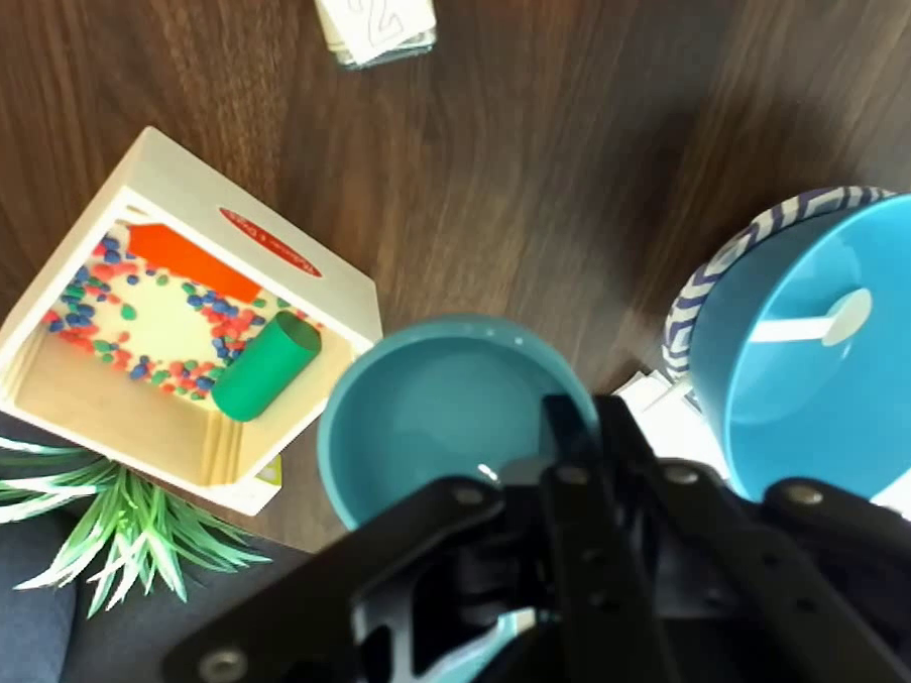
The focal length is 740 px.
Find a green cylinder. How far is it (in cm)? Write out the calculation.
Position in the image: (277, 354)
Edges: (245, 348), (285, 386)
Span in the image = sqrt((285 - 245)**2 + (386 - 348)**2) = 55 px
True span ~ 2.9 cm
Depth = focal length * true span / span in the image = 740 * 2.9 / 55 = 39.0 cm
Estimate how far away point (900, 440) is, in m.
0.446
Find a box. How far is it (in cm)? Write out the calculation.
Position in the image: (59, 371)
Edges: (106, 455), (273, 211)
Span in the image = sqrt((273 - 106)**2 + (455 - 211)**2) = 296 px
True span ~ 14.5 cm
Depth = focal length * true span / span in the image = 740 * 14.5 / 296 = 36.2 cm
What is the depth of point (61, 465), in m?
1.119
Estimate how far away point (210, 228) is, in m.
0.306
